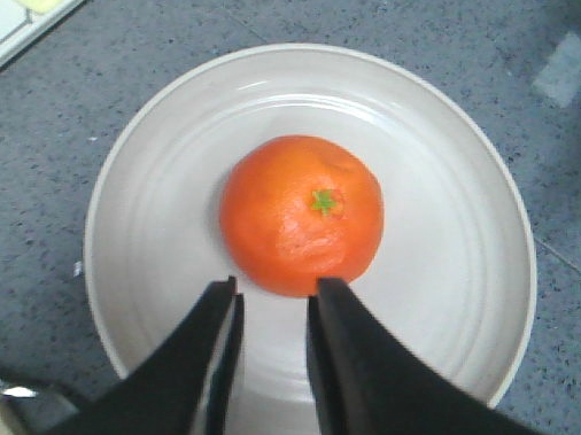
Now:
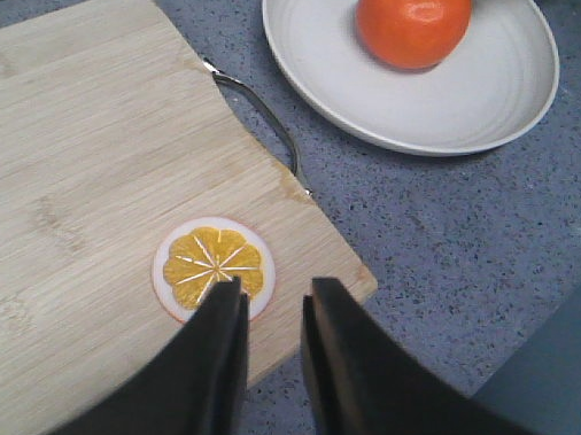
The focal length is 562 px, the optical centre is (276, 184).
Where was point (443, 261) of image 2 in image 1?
out of view
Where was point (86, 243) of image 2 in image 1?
out of view
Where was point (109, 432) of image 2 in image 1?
on the gripper
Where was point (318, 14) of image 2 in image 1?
[169, 220]
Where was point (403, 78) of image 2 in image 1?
hidden
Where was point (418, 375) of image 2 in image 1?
on the gripper
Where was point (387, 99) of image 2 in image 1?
[291, 337]
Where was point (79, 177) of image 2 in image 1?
out of view
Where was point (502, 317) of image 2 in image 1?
out of view
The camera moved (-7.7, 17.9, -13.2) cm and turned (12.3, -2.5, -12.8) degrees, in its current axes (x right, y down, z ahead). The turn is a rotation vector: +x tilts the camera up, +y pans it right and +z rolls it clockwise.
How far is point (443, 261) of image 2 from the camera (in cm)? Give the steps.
In image 1: out of view, so can't triangulate
Depth ≈ 31.4 cm
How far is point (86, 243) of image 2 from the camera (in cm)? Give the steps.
In image 1: out of view, so can't triangulate
Depth ≈ 26.8 cm
